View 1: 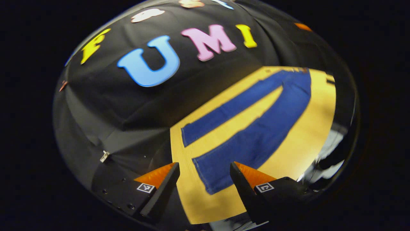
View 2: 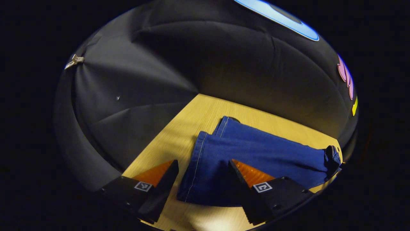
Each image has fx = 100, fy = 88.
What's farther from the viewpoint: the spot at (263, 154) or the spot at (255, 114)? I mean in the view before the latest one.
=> The spot at (255, 114)
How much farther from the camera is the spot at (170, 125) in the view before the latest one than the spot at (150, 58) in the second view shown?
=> 44.4 cm
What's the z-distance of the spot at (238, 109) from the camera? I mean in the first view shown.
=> 52.1 cm
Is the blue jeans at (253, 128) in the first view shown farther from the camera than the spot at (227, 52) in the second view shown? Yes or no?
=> Yes
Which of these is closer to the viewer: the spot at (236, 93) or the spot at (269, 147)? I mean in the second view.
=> The spot at (269, 147)
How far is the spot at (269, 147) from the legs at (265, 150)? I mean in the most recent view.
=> 2.3 cm
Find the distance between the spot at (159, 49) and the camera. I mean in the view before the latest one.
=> 38.3 cm
